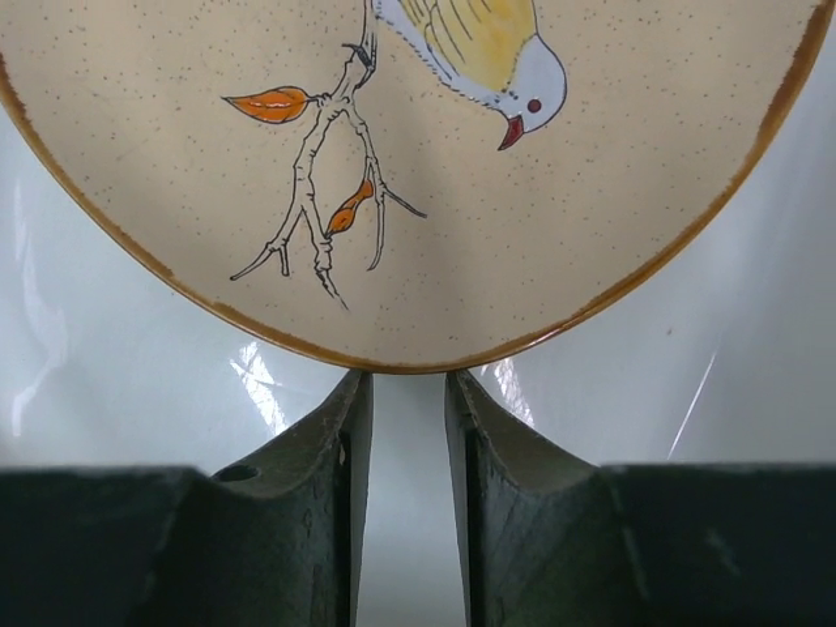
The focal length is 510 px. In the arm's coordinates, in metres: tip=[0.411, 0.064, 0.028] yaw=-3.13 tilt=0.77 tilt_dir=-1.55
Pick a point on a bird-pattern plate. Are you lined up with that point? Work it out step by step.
Bird-pattern plate: pixel (396, 186)
Going straight down, the gripper lands at: (408, 368)
Gap right in the picture ≈ -0.002 m
Gap up in the picture ≈ 0.054 m
Picture right, in the arm's axes = (cos(yaw), sin(yaw)) = (cos(-3.13), sin(-3.13)) = (-1.000, -0.012)
Picture up, in the arm's axes = (-sin(yaw), cos(yaw)) = (0.012, -1.000)
Move = gap right × picture right + gap up × picture up = -0.002 × (-1.000, -0.012) + 0.054 × (0.012, -1.000) = (0.003, -0.054) m
Target = tip + move = (0.411, 0.064) + (0.003, -0.054) = (0.414, 0.010) m
Length of the move = √(0.003² + (-0.054)²) = 0.054 m
Lined up (within 0.02 m)? 0.054 ≥ 0.02, so no
